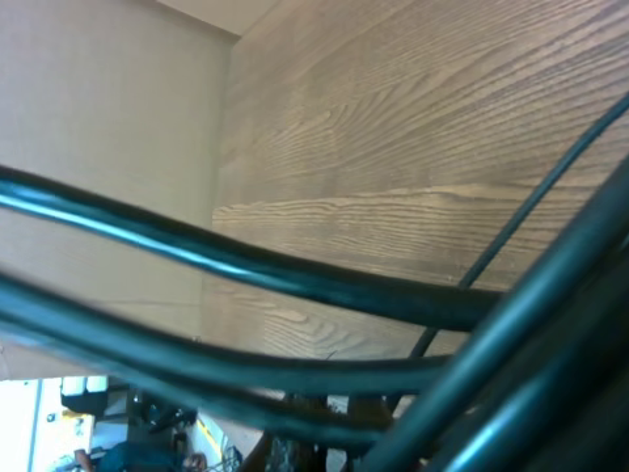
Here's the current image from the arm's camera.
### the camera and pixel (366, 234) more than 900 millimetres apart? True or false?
false

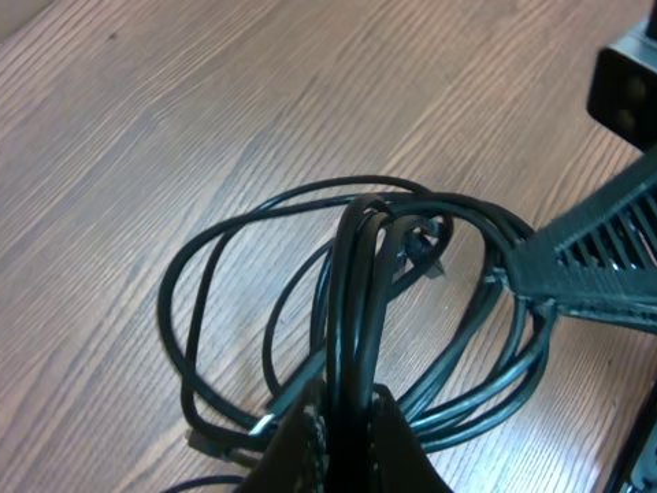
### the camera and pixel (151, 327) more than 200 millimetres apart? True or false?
true

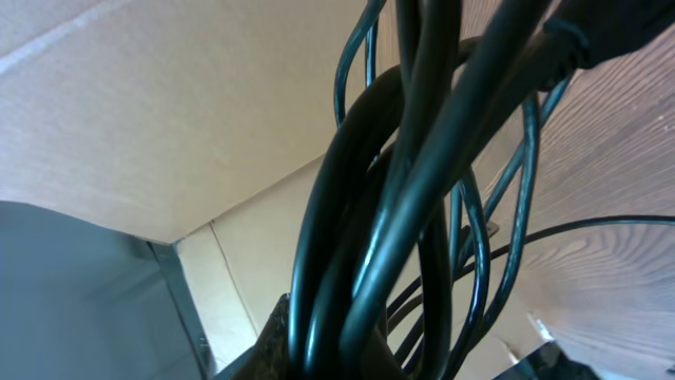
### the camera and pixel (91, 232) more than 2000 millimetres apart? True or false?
true

